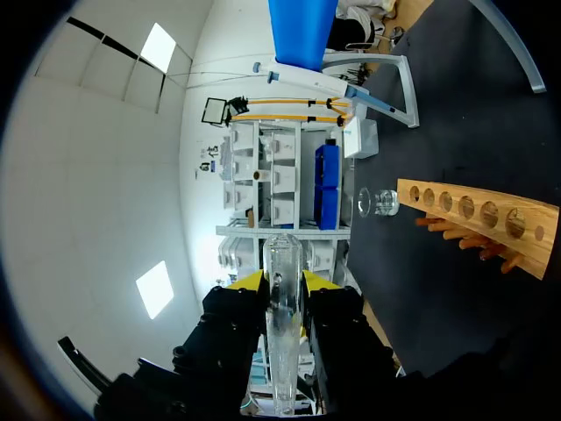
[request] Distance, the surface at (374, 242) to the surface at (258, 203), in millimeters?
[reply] Best guess: 1507 mm.
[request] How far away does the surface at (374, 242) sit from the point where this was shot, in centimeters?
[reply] About 47.9 cm from the camera.
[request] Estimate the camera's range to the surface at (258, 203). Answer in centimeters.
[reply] Roughly 188.6 cm from the viewpoint.
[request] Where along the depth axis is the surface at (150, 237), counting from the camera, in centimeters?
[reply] 179.1 cm from the camera.
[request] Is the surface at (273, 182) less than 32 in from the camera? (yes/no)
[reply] no
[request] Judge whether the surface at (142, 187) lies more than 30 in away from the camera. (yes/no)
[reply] yes
